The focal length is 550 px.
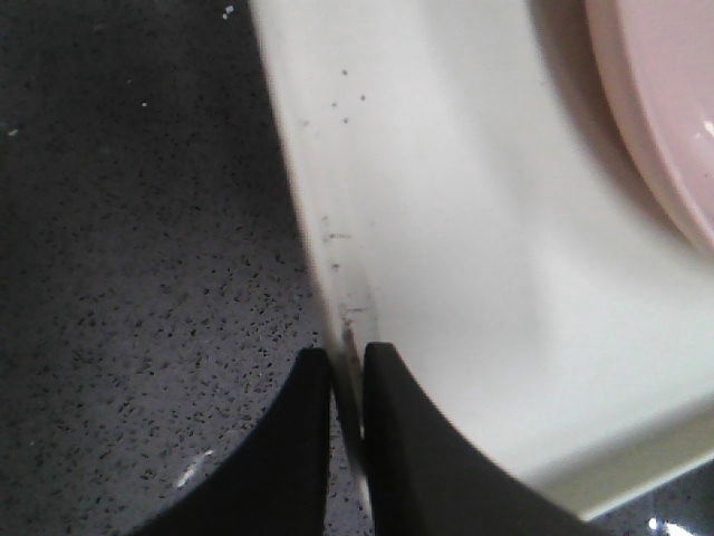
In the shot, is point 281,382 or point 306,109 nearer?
point 306,109

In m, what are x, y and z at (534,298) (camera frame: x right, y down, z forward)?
(0.047, 0.013, 0.137)

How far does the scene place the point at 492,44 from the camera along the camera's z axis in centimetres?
13.2

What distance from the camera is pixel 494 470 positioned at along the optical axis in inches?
2.88

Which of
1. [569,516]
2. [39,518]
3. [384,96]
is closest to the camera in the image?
[569,516]

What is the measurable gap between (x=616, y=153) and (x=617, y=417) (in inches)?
2.71

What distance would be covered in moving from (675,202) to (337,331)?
0.297ft

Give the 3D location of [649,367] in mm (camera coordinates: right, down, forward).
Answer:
(82, 33, 148)

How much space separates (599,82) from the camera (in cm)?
14.2

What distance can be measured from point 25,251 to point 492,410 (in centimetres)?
17.2

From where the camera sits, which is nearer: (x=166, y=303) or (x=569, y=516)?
(x=569, y=516)

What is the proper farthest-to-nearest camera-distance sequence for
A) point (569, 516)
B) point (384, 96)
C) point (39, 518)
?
point (39, 518) → point (384, 96) → point (569, 516)

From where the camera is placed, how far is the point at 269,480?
0.069 metres

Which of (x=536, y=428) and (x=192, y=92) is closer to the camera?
(x=536, y=428)

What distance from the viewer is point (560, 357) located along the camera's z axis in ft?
0.458

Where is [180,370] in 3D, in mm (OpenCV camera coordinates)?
(-63, 49, 215)

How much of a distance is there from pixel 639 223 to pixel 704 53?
4.9 cm

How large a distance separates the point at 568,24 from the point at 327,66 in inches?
2.49

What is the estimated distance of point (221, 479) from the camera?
69mm

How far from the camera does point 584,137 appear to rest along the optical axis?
140mm

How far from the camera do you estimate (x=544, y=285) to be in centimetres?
13.8

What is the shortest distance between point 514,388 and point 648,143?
0.068m

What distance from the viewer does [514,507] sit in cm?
6.4
